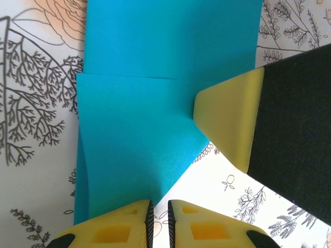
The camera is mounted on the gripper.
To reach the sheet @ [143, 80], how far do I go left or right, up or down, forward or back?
Left by 0.7 centimetres, then up by 5.1 centimetres, then forward by 2.2 centimetres.

